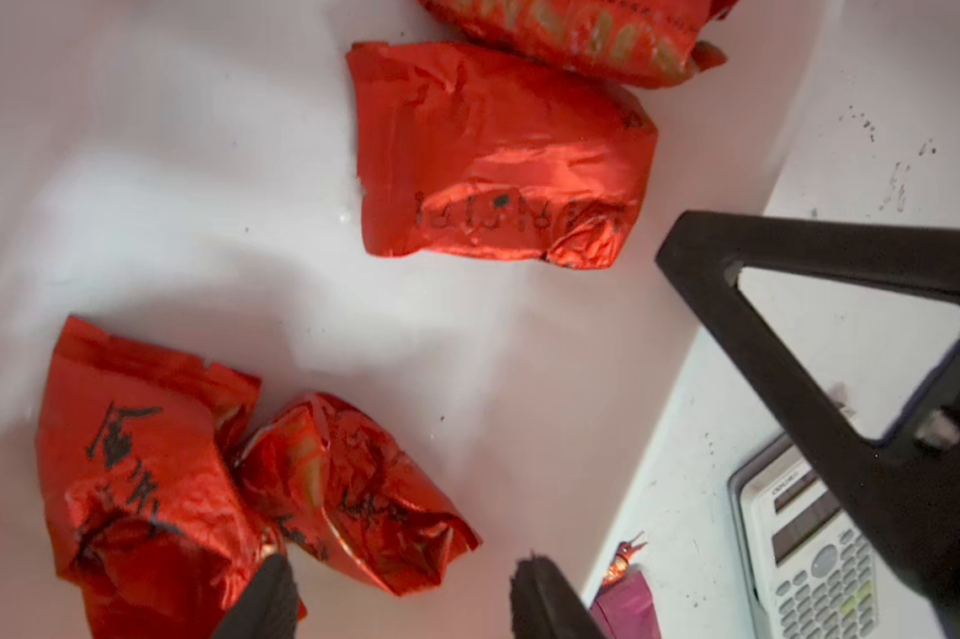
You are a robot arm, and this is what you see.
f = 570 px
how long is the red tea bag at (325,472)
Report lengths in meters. 0.063 meters
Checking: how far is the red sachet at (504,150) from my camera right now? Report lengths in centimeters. 14.4 centimeters
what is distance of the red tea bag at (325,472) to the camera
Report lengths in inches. 5.8 inches
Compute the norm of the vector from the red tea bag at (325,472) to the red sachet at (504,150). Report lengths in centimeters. 9.0 centimeters
